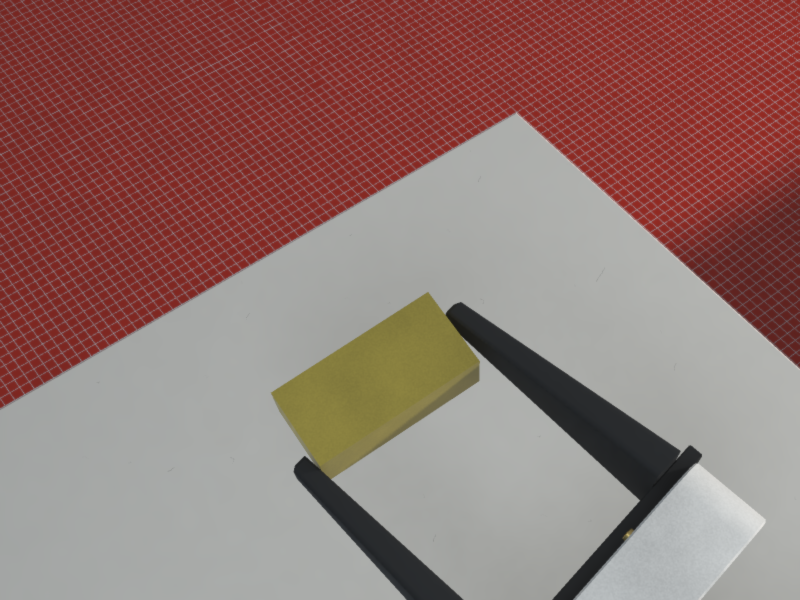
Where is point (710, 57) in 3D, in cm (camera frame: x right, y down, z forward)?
(49.6, -38.7, 202.8)

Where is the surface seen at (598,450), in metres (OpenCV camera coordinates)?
(0.073, 0.056, 0.469)

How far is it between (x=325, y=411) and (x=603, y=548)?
11.1 centimetres

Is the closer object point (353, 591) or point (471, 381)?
point (471, 381)

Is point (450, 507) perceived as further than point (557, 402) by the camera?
Yes

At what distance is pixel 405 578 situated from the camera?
0.437 m

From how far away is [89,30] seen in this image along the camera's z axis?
204.0 centimetres

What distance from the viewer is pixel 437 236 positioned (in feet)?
2.318

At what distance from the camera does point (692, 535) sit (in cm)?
43.1

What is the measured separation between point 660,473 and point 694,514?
18 mm

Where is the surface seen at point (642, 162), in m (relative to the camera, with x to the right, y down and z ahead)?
(0.362, -0.205, 1.897)

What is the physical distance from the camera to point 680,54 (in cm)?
203.1

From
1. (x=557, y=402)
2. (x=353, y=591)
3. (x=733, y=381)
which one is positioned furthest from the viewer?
(x=733, y=381)

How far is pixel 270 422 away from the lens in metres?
0.637

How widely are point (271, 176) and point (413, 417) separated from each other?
1.423 m

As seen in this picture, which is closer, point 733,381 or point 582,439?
point 582,439

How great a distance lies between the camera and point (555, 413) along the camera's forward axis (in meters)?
0.474

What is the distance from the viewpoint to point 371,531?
1.465 feet

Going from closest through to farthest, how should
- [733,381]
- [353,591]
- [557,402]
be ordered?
[557,402], [353,591], [733,381]

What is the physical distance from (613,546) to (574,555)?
15.7 cm

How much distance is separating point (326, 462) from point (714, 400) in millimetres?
267

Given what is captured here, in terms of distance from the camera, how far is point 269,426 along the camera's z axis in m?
0.635

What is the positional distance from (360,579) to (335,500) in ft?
0.482
